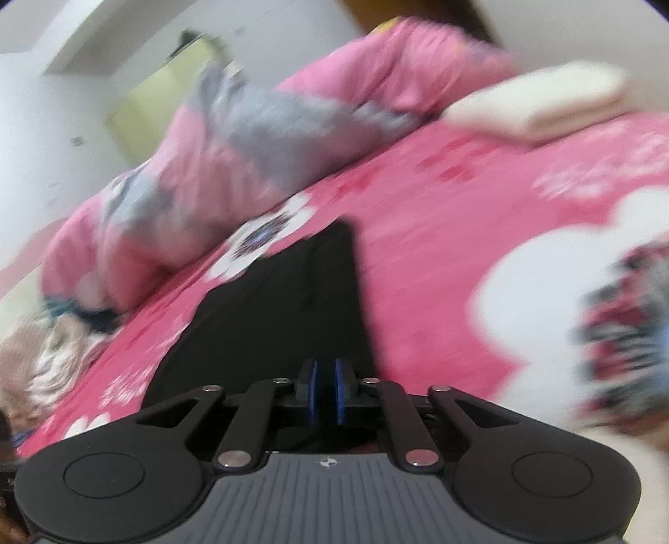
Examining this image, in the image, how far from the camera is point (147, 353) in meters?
0.400

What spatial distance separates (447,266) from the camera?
0.706 feet

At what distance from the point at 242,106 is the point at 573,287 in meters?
0.711

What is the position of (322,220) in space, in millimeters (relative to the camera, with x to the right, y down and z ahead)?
(-18, -77, 476)

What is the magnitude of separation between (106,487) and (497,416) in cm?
8.9

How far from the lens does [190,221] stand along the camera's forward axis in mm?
621

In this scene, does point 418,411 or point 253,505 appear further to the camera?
point 418,411

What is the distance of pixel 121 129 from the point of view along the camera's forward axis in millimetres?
1983

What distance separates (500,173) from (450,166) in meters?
0.112

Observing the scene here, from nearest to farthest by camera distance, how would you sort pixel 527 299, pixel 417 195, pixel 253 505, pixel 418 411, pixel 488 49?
pixel 253 505
pixel 418 411
pixel 527 299
pixel 417 195
pixel 488 49

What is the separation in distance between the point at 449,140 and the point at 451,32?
1.258ft

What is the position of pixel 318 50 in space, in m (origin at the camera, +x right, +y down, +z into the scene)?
(-0.116, -1.785, 2.141)

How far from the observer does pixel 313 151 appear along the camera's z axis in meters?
0.621

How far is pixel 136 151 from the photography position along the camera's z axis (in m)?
2.090

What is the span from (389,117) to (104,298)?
0.823 meters

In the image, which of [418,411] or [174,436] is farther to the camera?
[418,411]

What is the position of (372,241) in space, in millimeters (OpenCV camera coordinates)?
(37, -29, 310)

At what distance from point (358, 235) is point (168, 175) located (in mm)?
481

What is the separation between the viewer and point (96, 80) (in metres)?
1.875

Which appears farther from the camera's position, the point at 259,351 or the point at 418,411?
the point at 259,351

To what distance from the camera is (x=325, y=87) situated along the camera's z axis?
654 mm

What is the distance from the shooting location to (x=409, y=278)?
0.745 ft

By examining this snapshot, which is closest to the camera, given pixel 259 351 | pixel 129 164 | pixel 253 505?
pixel 253 505
